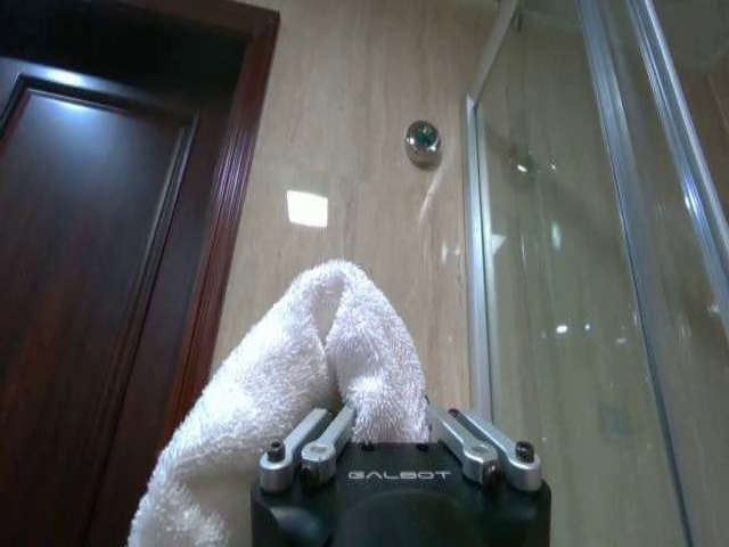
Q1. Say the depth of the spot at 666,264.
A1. Looks like 14.9 in.

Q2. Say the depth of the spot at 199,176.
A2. Looks like 36.1 in.

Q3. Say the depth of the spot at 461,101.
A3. Looks like 39.8 in.

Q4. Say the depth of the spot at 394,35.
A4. Looks like 41.8 in.

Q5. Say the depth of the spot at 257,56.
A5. Looks like 37.2 in.

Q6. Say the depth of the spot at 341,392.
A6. Looks like 6.7 in.

